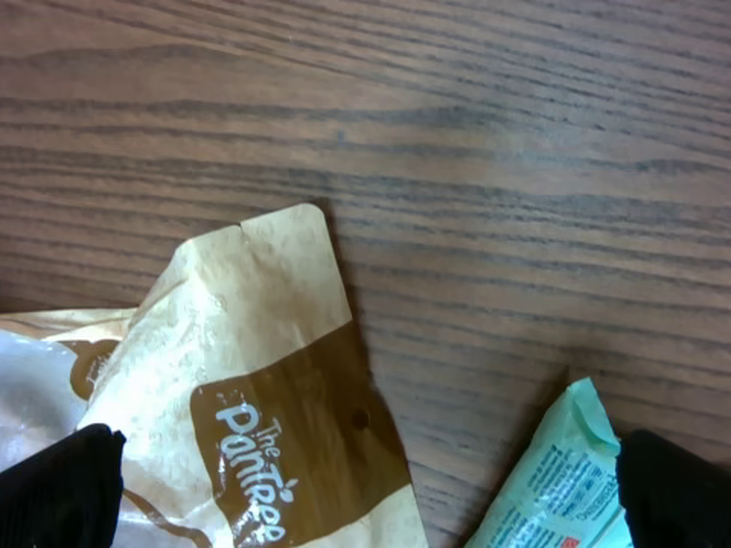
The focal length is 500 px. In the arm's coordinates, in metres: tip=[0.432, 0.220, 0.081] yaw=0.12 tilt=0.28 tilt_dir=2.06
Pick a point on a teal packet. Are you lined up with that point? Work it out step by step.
Teal packet: pixel (555, 509)
Where the gripper would land: (408, 329)
Offset right in the image ≈ 0.049 m
Offset up in the image ≈ -0.050 m
Image right, in the arm's axes = (cos(yaw), sin(yaw)) = (cos(0.12), sin(0.12)) = (0.993, 0.120)
Image up, in the arm's axes = (-sin(yaw), cos(yaw)) = (-0.120, 0.993)
Move = offset right × image right + offset up × image up = 0.049 × (0.993, 0.120) + (-0.050) × (-0.120, 0.993) = (0.055, -0.044) m
Target = tip + move = (0.432, 0.220) + (0.055, -0.044) = (0.487, 0.176) m
Length of the move = √(0.055² + (-0.044)²) = 0.070 m
Lined up (within 0.02 m)? 0.070 ≥ 0.02, so no
